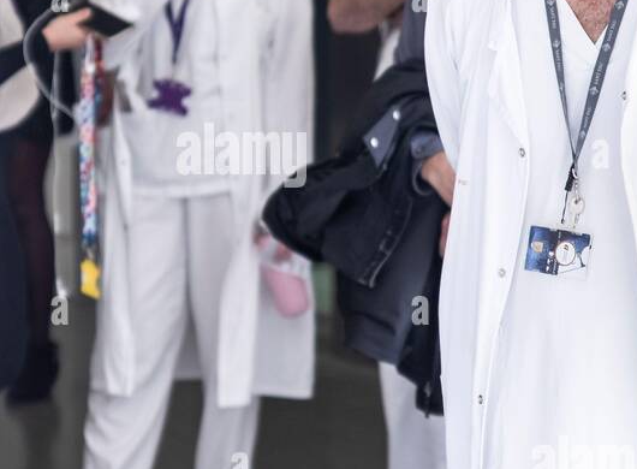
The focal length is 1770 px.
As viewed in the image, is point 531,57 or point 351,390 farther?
point 351,390

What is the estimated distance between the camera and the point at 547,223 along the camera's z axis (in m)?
2.44

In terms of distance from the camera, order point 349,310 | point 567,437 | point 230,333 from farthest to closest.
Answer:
1. point 230,333
2. point 349,310
3. point 567,437

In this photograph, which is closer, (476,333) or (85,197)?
(476,333)

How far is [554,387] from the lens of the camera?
7.97ft

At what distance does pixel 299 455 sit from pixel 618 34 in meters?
3.22

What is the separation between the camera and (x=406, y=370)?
3.21 m

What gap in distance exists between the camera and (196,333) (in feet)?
14.6

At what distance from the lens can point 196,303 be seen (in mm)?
4345

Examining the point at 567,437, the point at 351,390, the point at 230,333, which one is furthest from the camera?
the point at 351,390

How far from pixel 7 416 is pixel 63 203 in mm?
1473

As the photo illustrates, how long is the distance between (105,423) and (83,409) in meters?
1.58

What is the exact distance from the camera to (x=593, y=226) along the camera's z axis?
7.93ft

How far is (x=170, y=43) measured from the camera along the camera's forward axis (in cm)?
427

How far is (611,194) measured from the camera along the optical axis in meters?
2.40

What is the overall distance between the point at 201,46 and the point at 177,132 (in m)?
0.22

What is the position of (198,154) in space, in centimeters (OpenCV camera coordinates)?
(-29, -19, 423)

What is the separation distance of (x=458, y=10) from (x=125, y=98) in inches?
70.5

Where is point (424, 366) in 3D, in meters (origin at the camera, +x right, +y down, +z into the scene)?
(0.19, 0.24, 3.18)

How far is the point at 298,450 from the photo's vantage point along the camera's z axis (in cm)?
551

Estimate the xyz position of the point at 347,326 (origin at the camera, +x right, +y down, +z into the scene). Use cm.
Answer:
(5, 17, 326)

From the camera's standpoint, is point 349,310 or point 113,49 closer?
point 349,310

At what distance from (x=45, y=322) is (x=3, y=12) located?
179 cm
